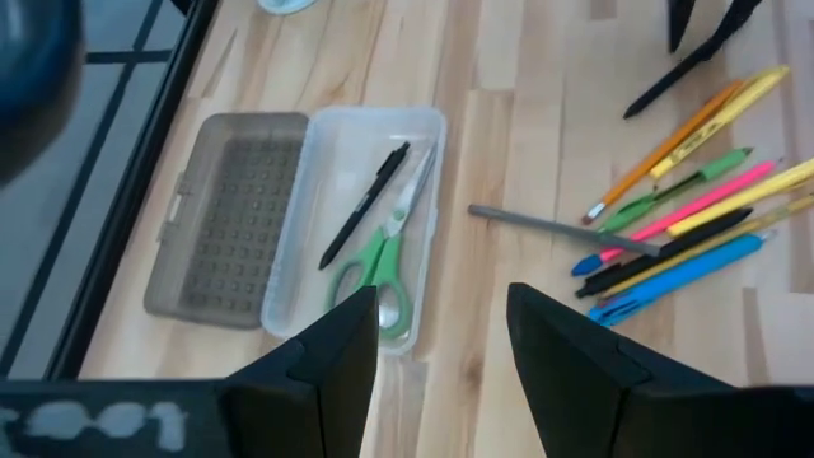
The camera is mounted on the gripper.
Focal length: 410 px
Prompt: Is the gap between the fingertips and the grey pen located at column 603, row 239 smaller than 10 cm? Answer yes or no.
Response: No

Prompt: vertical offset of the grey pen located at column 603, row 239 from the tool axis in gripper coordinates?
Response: Down 5.9 cm

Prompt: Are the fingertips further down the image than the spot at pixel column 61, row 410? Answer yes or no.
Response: No

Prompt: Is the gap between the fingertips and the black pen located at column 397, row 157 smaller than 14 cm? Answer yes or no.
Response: No

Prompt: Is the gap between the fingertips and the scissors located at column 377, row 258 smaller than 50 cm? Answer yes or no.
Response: Yes

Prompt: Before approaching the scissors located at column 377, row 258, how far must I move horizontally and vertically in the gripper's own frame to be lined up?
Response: Left 4.0 cm / down 8.9 cm

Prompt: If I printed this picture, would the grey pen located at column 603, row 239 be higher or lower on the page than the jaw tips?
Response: Higher

